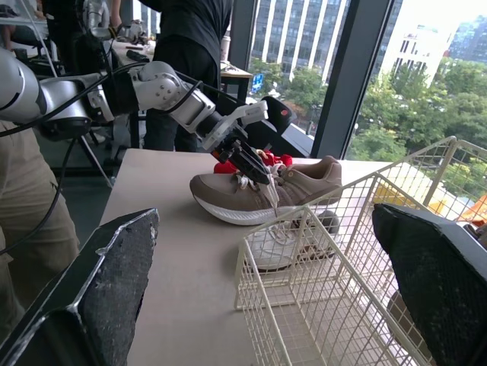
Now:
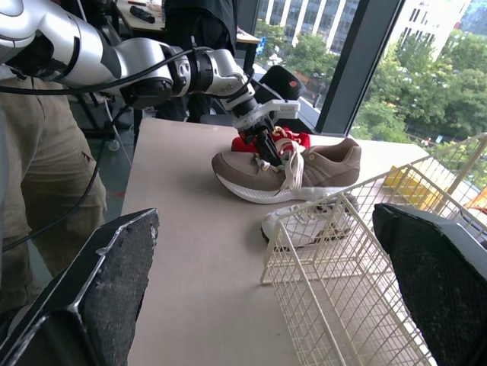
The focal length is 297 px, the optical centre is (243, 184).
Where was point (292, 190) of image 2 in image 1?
[273, 209]
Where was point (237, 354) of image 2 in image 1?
out of view
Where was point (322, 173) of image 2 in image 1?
[302, 190]
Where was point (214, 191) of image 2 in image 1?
[194, 215]
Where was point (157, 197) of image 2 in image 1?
hidden
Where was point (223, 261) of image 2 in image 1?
[194, 285]
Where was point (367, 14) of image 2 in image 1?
[351, 43]
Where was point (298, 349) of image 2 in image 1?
out of view
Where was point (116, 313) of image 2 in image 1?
on the gripper
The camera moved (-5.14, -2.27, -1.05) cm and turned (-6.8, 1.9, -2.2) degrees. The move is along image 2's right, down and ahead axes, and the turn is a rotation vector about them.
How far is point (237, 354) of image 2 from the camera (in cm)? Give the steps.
In image 1: out of view, so can't triangulate
Estimated depth: about 30.0 cm
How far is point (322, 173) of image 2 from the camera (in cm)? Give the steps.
In image 1: (302, 190)
Lens distortion: small
Corrected for the turn = (302, 190) rotated by (6.8, -1.9, 2.2) degrees = (292, 157)
Shift in x = 292 - 322 = -30 px
Pixels from centre = 292 - 243 = 49 px
Depth = (focal length * move right - pixels from centre * move ahead) / shift = (297 * (-5.14) - 49 * (-1.05)) / (-30) = (-1526.58 - (-51.45)) / (-30) = -1475.13 / (-30) = 49.2 cm
